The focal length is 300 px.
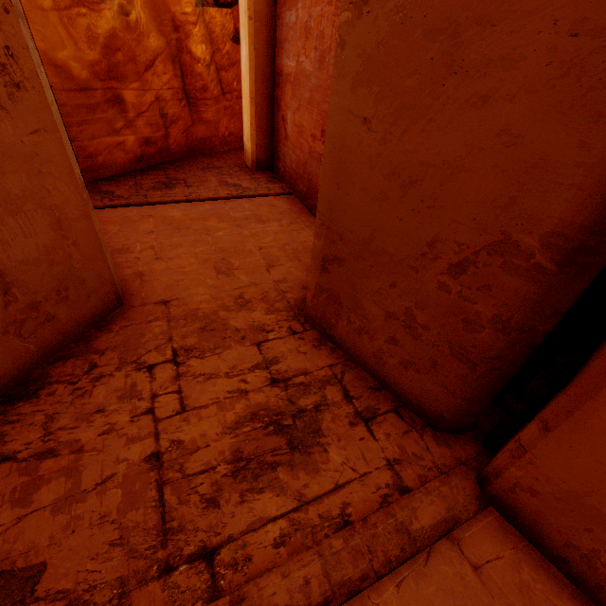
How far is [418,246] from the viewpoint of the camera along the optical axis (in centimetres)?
238

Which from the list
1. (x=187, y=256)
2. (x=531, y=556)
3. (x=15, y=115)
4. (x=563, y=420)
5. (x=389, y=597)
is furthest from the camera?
(x=187, y=256)

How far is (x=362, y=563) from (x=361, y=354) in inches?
71.2

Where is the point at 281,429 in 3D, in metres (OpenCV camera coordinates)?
(-0.20, 1.19, 2.85)

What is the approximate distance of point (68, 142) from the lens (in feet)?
9.60

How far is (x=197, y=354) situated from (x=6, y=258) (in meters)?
1.87

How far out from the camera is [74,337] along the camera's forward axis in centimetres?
344

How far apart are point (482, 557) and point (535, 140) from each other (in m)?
2.80

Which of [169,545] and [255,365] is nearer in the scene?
[169,545]

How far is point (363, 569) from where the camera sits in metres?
2.08

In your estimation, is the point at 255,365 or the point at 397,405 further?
the point at 255,365

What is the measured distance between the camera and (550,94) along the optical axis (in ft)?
4.98

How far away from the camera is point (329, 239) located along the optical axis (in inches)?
123

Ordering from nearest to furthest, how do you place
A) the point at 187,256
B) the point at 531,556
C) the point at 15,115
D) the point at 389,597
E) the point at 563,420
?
1. the point at 563,420
2. the point at 389,597
3. the point at 531,556
4. the point at 15,115
5. the point at 187,256

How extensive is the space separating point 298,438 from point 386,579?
3.74 feet

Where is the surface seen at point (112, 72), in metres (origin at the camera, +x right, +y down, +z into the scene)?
(-4.27, -5.16, 6.79)

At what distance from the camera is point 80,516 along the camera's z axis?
221cm

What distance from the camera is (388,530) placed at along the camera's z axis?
226 cm

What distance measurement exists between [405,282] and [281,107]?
7.05 metres

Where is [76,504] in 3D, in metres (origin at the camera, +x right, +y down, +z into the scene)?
(-1.69, 1.50, 2.26)

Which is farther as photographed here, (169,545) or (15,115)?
(15,115)

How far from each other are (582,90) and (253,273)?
4.03m

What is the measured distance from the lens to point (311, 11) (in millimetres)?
5422
